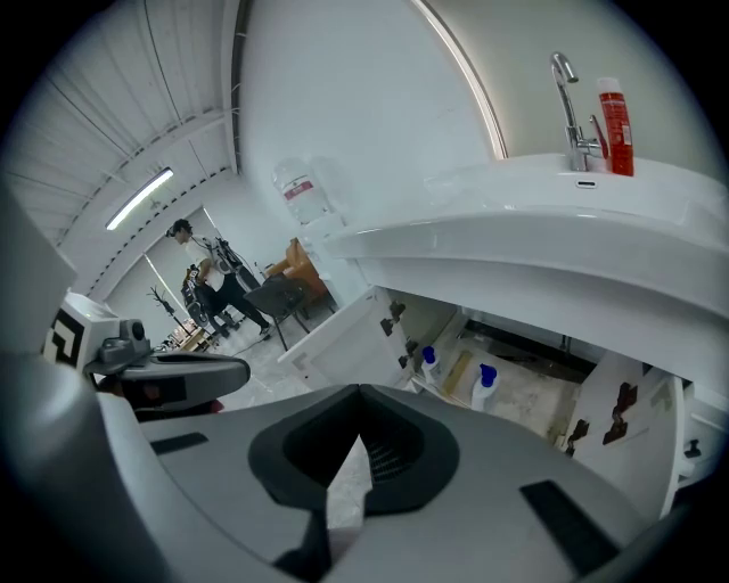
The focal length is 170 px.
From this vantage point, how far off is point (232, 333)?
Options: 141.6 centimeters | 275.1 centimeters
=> 275.1 centimeters
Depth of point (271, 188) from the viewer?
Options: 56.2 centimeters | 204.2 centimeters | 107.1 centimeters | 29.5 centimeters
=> 204.2 centimeters
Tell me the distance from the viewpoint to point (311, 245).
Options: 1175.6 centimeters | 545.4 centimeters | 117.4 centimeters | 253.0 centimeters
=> 117.4 centimeters
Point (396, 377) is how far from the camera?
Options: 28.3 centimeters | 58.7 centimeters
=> 58.7 centimeters
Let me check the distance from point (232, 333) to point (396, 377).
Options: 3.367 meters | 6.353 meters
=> 3.367 meters
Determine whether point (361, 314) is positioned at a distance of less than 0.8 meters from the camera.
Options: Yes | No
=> Yes
